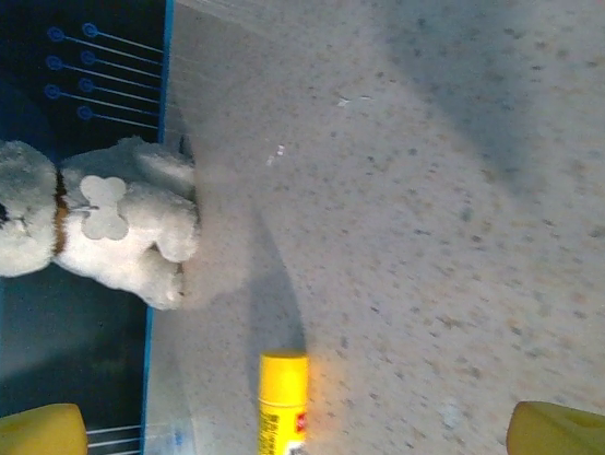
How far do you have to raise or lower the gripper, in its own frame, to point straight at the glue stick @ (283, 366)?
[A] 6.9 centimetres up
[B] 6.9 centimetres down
B
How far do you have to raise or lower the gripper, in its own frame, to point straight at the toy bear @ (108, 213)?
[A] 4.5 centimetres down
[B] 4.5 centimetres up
A
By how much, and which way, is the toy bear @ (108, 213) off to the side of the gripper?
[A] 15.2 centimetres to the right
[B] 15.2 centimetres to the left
B
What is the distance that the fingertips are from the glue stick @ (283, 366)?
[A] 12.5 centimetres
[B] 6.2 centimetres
A
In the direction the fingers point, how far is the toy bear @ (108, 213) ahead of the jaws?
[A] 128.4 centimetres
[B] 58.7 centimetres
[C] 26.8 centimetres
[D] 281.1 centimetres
C
